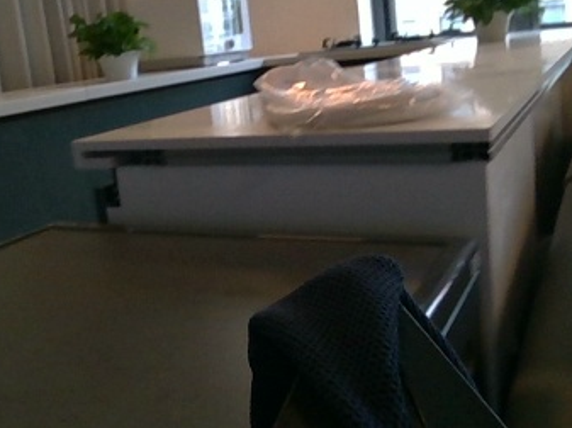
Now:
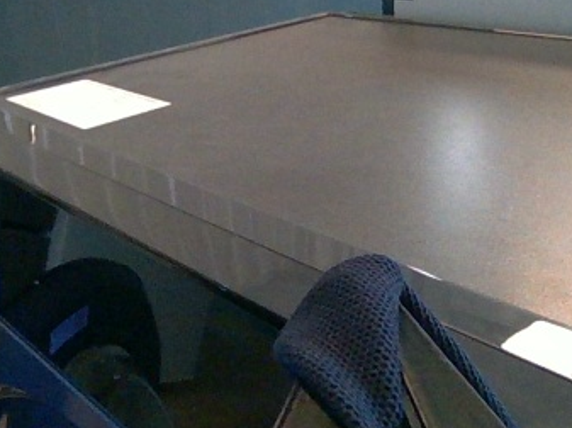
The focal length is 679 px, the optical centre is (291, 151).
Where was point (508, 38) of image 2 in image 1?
[188, 239]
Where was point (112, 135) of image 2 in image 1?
out of view
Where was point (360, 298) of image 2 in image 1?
on the gripper
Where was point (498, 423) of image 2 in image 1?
on the gripper
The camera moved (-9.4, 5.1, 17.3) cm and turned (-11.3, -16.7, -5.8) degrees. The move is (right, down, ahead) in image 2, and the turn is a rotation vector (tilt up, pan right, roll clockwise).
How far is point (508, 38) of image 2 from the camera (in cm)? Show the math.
In image 1: (188, 239)
Lens distortion: small
With the camera's turn undone = (188, 239) rotated by (11.3, 16.7, 5.8) degrees = (386, 103)
Disparity in x = 386 - 508 = -122 px
Pixels from centre = 386 - 291 = 95 px
Depth = (focal length × move right - pixels from centre × move ahead) / disparity = (679 × (-9.4) - 95 × 17.3) / (-122) = (-6382.6 - 1643.5) / (-122) = -8026.1 / (-122) = 65.8 cm
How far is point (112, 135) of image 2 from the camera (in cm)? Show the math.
In image 1: out of view, so can't triangulate
Depth by eye ≈ 43.1 cm
